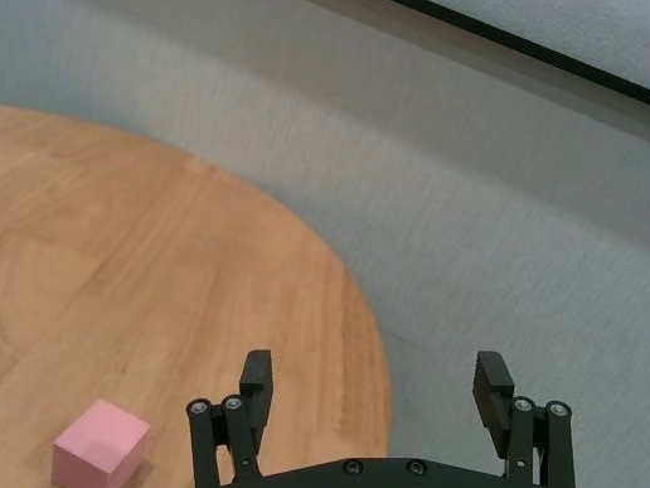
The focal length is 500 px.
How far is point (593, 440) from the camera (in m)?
0.60
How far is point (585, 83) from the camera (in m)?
0.46
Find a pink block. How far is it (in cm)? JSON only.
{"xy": [98, 452], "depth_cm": 22.4}
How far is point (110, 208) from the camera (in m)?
0.45
